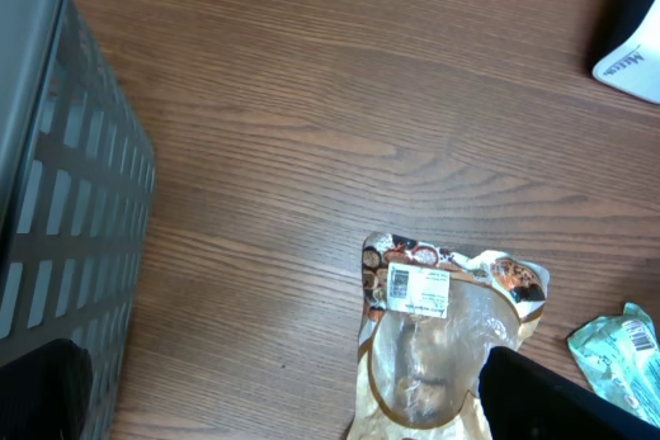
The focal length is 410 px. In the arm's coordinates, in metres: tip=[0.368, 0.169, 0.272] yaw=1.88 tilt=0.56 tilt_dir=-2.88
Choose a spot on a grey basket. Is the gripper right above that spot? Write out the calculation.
Grey basket: at (14, 152)
Where the gripper would land: (271, 288)
Error right in the image ~ -0.070 m
Error up in the image ~ 0.052 m
Image right, in the arm's axes = (cos(yaw), sin(yaw)) = (cos(1.88), sin(1.88)) = (-0.304, 0.953)
Image up, in the arm's axes = (-sin(yaw), cos(yaw)) = (-0.953, -0.304)
Move = error right * image right + error up * image up = -0.070 * (-0.304, 0.953) + 0.052 * (-0.953, -0.304) = (-0.028, -0.083) m
Goal = tip + move = (0.368, 0.169) + (-0.028, -0.083) = (0.340, 0.086) m
Distance to move = sqrt((-0.028)**2 + (-0.083)**2) = 0.088 m
Lined up (within 0.02 m)? 0.088 >= 0.02, so no
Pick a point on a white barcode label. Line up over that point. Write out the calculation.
White barcode label: at (416, 283)
Where the gripper would land: (271, 288)
Error right in the image ~ 0.119 m
Error up in the image ~ 0.007 m
Image right, in the arm's axes = (cos(yaw), sin(yaw)) = (cos(1.88), sin(1.88)) = (-0.304, 0.953)
Image up, in the arm's axes = (-sin(yaw), cos(yaw)) = (-0.953, -0.304)
Move = error right * image right + error up * image up = 0.119 * (-0.304, 0.953) + 0.007 * (-0.953, -0.304) = (-0.043, 0.111) m
Goal = tip + move = (0.368, 0.169) + (-0.043, 0.111) = (0.325, 0.280) m
Distance to move = sqrt((-0.043)**2 + 0.111**2) = 0.119 m
Lined up before moving (within 0.02 m)? 0.119 >= 0.02, so no
